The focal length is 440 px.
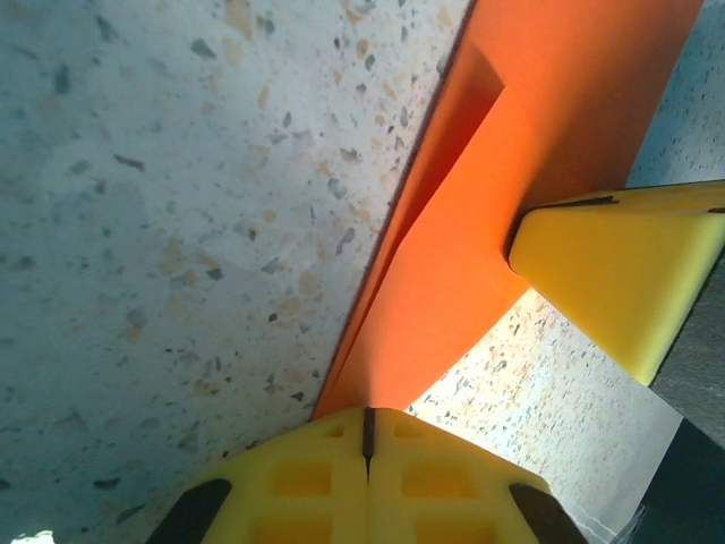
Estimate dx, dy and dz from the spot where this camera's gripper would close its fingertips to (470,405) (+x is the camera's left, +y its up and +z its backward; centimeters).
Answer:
(-3.0, -0.4, -3.4)

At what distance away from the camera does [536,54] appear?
0.293 ft

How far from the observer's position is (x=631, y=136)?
0.134 meters

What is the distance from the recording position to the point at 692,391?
0.275ft

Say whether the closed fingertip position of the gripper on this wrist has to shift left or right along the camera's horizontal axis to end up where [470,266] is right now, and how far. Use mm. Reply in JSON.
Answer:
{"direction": "right", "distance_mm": 23}

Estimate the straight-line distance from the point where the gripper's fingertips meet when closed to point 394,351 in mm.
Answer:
18

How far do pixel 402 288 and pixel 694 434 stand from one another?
2.117 feet

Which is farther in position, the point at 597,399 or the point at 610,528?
the point at 610,528

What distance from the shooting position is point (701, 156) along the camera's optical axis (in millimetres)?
195

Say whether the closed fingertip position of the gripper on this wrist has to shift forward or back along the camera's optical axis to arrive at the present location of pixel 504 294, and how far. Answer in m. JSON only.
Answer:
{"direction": "forward", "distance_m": 0.023}

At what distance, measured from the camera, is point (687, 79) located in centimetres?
15.0

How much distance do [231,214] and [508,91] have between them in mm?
61

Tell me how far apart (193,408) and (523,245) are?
0.258ft

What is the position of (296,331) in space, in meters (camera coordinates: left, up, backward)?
(0.011, -0.010, -0.074)

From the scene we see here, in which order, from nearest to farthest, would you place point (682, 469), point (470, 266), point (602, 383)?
point (470, 266) → point (602, 383) → point (682, 469)

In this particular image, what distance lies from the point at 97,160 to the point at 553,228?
88mm

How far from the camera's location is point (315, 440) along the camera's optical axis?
0.250ft

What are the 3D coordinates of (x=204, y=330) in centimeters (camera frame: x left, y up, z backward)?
(2.2, -0.8, -6.2)

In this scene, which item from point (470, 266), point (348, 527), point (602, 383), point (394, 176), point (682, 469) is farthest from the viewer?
point (682, 469)

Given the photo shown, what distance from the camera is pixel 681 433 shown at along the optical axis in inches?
21.71

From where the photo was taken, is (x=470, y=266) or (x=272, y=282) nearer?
(x=272, y=282)

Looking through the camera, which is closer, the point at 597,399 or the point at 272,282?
the point at 272,282

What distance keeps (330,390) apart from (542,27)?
8.3 centimetres

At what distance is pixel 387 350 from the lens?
9.2cm

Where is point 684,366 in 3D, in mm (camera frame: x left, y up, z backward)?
(-62, -18, -84)

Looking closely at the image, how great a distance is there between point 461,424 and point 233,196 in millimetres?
100

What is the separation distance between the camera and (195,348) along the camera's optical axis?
6.2 centimetres
